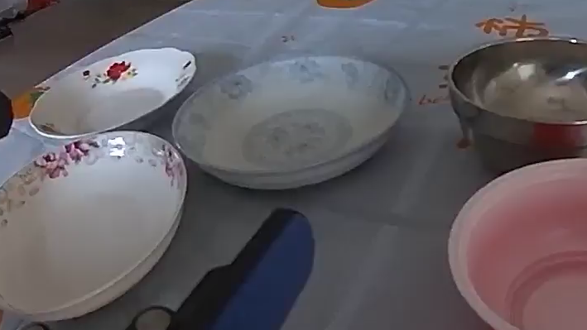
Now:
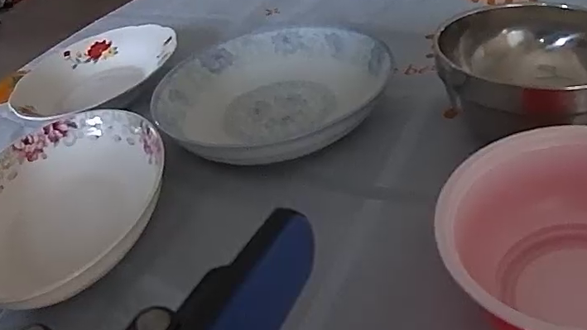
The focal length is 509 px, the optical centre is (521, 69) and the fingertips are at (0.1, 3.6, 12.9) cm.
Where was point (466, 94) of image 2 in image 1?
[478, 127]
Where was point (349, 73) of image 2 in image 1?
[365, 103]
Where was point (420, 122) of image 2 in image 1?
[433, 152]
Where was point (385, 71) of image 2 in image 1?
[400, 102]
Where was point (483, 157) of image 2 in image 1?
[495, 188]
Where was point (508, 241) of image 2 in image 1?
[517, 267]
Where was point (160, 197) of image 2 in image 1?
[182, 219]
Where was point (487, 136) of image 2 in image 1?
[498, 167]
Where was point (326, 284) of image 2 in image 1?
[343, 305]
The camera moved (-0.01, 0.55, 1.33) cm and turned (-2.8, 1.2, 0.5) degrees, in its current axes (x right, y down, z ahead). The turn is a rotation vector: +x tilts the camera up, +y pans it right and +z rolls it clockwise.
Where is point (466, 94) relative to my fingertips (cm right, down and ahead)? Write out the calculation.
Match in image 1: (478, 127)
Lens distortion: small
Without the rotation = (478, 127) rotated by (2.8, -1.2, -0.5) degrees = (468, 102)
Shift in y = 102 − 94 = 8 px, too small to triangulate
Depth ≈ 27.3 cm
Right of the camera = (x − centre x) × depth ÷ focal length = (466 − 521) × 27.3 ÷ 509 = -2.9 cm
Down from the camera = (y − centre y) × depth ÷ focal length = (94 − 69) × 27.3 ÷ 509 = 1.3 cm
Offset = (right, down, depth) − fingertips = (-2.9, 1.3, 27.3) − (0.1, 3.6, 12.9) = (-3.0, -2.3, 14.4) cm
Between the fingers? no
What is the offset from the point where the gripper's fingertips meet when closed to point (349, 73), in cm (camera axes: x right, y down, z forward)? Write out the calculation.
Match in image 1: (365, 103)
Lens distortion: small
Without the rotation = (365, 103) rotated by (2.8, -1.2, -0.5) degrees = (354, 80)
Shift in y = 80 − 73 = 7 px, too small to triangulate
Depth ≈ 36.3 cm
Right of the camera ≈ -12.7 cm
Down from the camera ≈ 0.3 cm
Offset = (right, down, depth) − fingertips = (-12.7, 0.3, 36.3) − (0.1, 3.6, 12.9) = (-12.8, -3.3, 23.4) cm
Between the fingers? no
